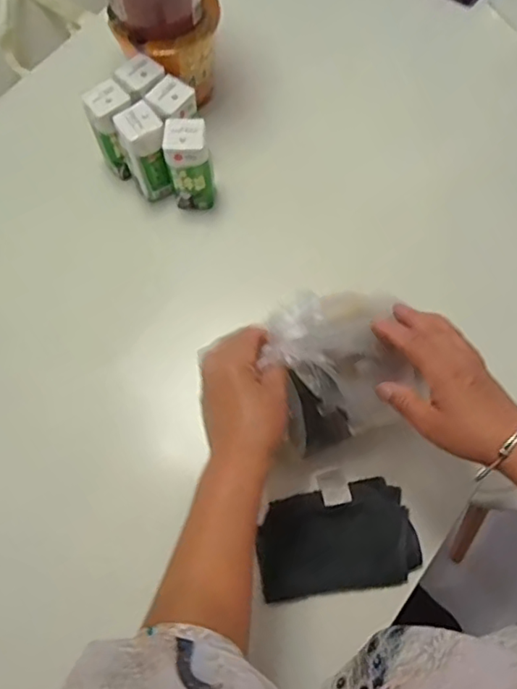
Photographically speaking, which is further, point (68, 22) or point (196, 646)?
point (68, 22)

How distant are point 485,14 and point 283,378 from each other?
0.723 metres

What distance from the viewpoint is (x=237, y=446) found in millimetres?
417

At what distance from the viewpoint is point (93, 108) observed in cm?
67.8

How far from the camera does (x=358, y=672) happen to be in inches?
13.81

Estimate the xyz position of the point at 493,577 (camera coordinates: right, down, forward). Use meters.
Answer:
(0.527, 0.522, 1.187)

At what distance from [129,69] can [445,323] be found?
0.475 meters

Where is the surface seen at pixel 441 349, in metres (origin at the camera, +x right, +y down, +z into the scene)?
(0.148, 0.005, 0.451)

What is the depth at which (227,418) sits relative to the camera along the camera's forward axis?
0.430 m

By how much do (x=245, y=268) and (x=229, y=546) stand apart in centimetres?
49.8

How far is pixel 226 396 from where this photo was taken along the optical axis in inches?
17.19

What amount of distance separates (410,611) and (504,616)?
36.0 centimetres

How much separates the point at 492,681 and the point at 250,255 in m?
0.626

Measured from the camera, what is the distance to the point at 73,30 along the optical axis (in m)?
0.986

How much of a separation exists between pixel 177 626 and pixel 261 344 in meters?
0.225

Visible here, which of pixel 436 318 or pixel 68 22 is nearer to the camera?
pixel 436 318

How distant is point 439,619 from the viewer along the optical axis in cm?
95.8

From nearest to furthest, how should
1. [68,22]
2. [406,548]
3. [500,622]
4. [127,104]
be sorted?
[406,548]
[127,104]
[68,22]
[500,622]

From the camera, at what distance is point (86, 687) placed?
12.50 inches

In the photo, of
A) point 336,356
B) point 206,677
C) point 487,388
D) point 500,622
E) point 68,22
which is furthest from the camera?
point 500,622

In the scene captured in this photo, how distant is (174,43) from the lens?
70.7cm

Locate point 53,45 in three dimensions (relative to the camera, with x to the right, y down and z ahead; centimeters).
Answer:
(-33.3, -48.3, 100.0)

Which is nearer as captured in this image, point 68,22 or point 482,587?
point 68,22
